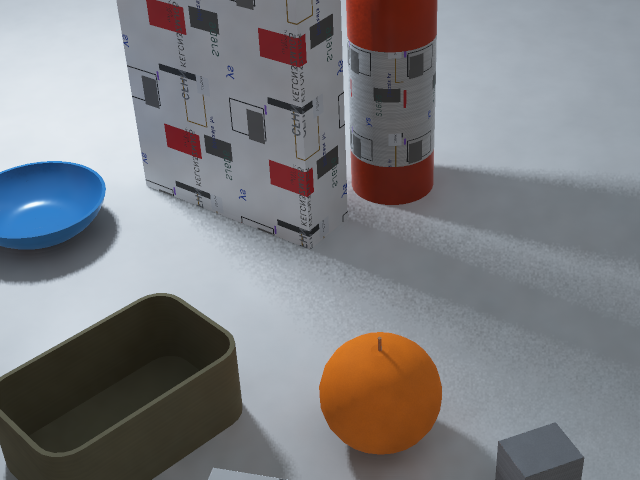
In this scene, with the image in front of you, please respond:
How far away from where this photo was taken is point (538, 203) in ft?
3.116

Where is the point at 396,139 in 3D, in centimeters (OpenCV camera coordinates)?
(6.6, -8.7, 91.8)

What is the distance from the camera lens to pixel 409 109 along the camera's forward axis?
904 millimetres

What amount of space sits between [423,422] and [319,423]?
0.090 metres

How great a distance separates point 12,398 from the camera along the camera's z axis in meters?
0.713

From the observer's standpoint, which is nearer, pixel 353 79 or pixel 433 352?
pixel 433 352

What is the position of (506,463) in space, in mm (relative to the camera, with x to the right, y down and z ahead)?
(116, 139, 660)

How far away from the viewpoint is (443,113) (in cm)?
109.2

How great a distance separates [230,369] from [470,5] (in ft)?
2.448

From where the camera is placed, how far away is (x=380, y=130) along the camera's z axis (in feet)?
3.003

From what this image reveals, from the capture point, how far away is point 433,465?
0.703 meters

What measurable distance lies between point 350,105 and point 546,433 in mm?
375

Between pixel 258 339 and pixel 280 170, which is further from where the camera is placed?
pixel 280 170

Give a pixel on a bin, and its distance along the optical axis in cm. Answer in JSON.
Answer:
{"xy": [116, 387], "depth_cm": 77.3}

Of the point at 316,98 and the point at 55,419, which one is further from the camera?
the point at 316,98

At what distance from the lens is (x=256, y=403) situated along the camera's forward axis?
2.486 feet

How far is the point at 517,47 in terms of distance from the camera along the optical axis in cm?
121.0

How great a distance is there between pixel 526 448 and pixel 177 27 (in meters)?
0.440
